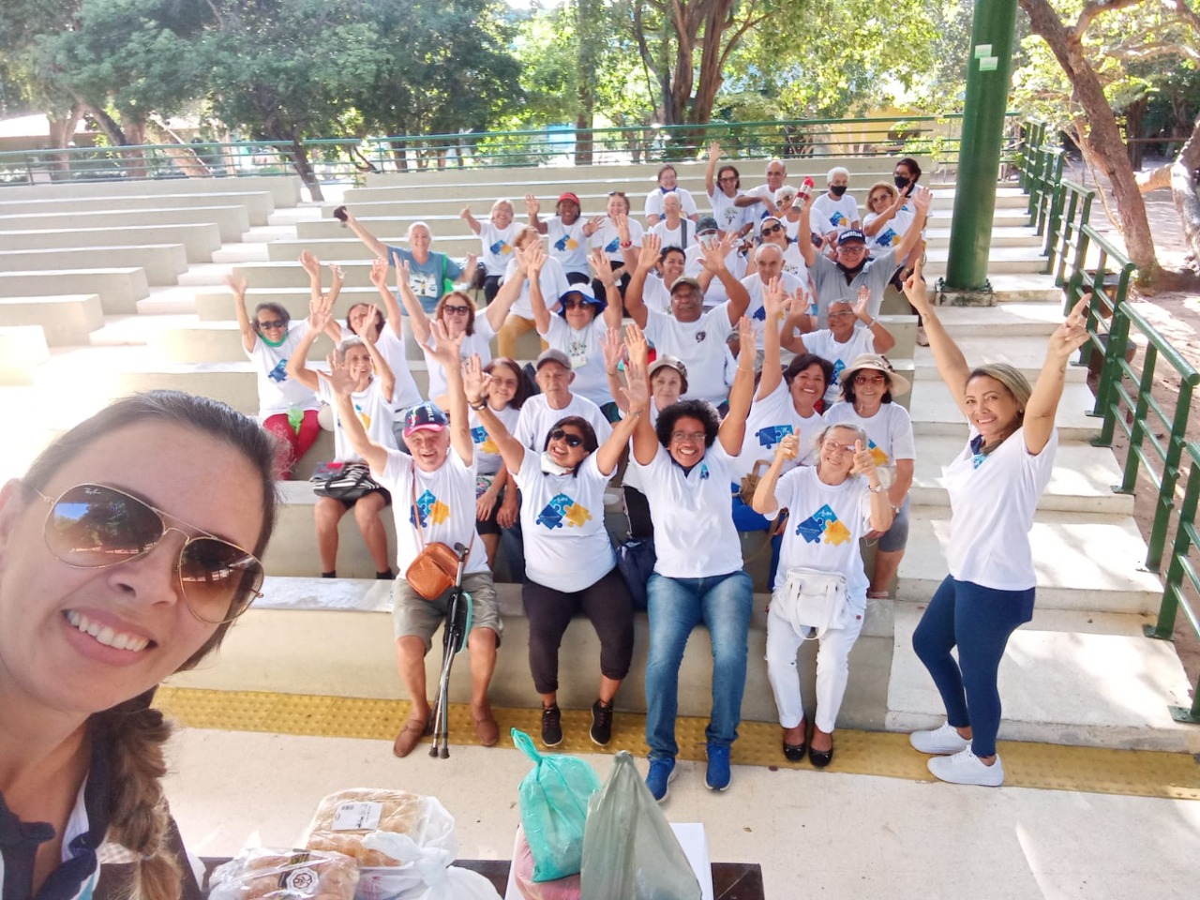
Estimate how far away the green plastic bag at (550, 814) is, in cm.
179.5
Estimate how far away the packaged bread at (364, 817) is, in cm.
161.8
